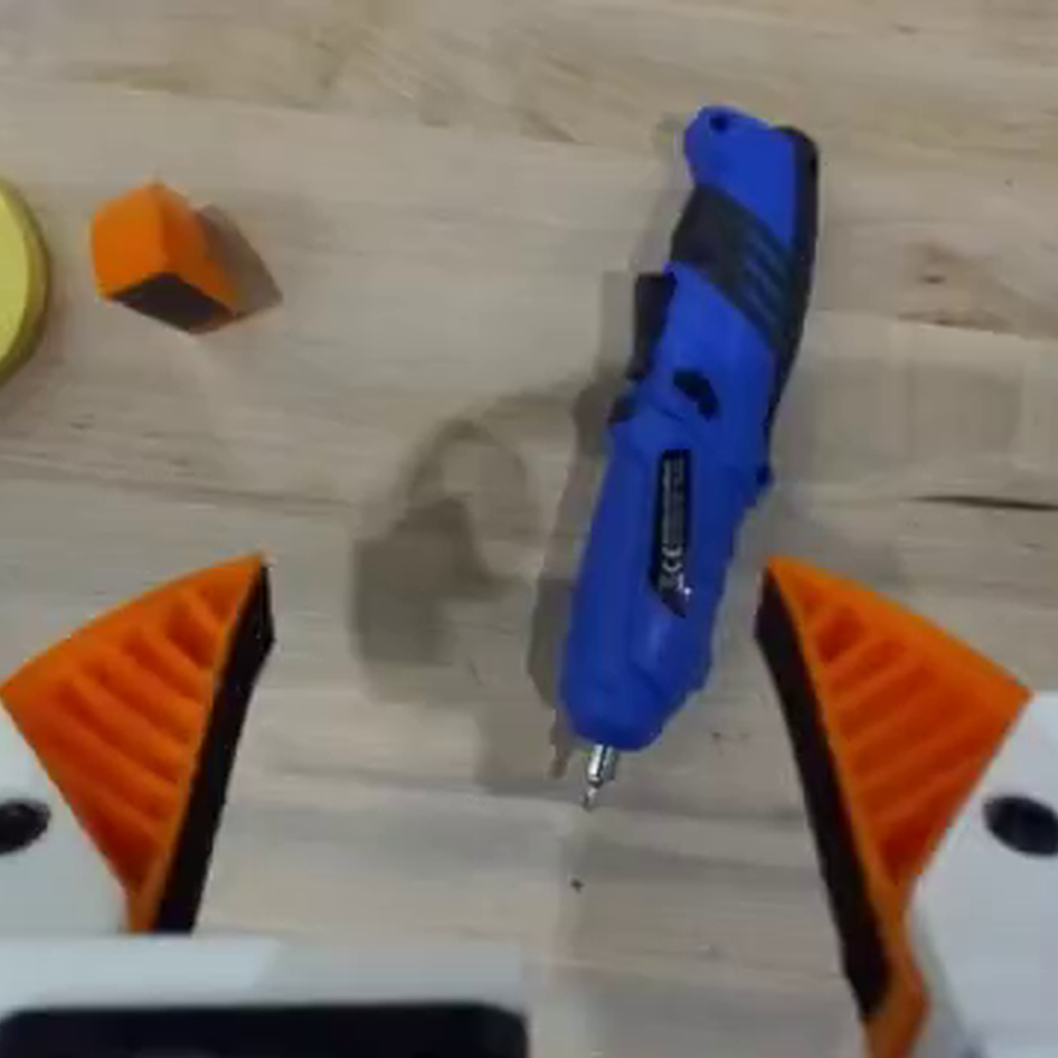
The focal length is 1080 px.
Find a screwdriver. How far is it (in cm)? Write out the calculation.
Pixel: (690, 444)
Endpoints: (624, 753), (759, 123)
Span in pixels = √((759 - 624)² + (753 - 123)²) = 644 px
Real span ≈ 20.0 cm
Distance = focal length · real span / span in pixels = 1080 · 20.0 / 644 = 33.5 cm
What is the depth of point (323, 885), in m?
0.38
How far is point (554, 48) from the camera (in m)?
0.37
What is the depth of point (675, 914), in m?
0.38
